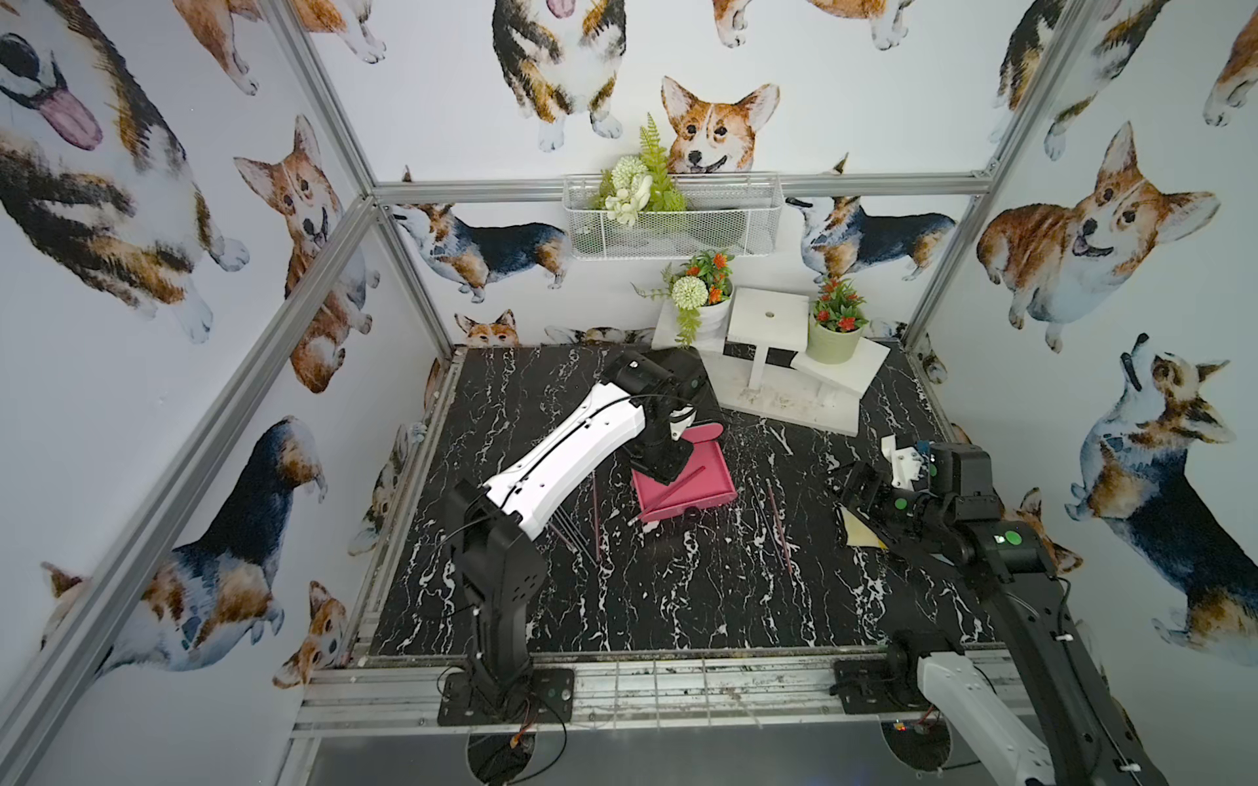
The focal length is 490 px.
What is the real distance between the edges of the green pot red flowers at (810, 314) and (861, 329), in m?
0.096
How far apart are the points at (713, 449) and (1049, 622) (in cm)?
55.2
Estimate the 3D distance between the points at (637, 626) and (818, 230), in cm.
85.9
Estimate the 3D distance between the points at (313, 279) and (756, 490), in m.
0.852
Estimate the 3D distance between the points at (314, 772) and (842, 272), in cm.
130.3
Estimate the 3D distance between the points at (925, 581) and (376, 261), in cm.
120.7
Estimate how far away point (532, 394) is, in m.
1.148
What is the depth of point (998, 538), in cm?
51.6
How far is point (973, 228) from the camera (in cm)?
102.2
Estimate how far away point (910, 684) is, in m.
0.669
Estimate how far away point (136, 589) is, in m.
0.476
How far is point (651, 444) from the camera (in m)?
0.657
